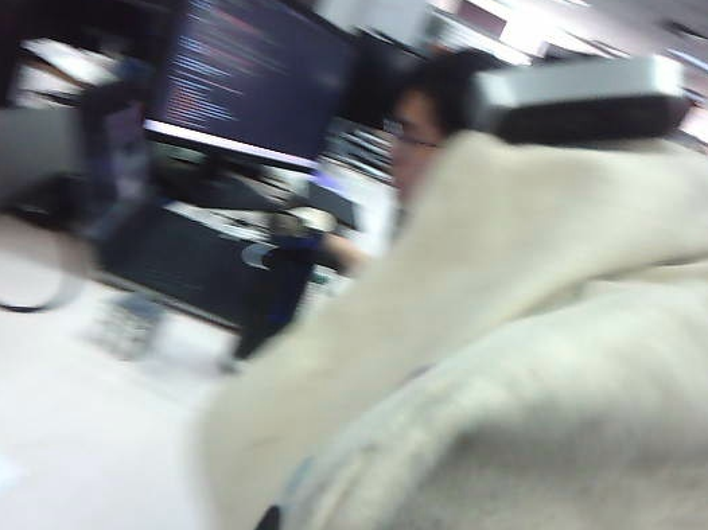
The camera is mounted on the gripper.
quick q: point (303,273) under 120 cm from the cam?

yes

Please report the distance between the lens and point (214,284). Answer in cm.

103.9 cm

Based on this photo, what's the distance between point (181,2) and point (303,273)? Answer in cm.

65.0 cm

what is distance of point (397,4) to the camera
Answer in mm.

4040 mm

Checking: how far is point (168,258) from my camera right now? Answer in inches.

41.1 in

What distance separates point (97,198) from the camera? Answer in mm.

918 mm

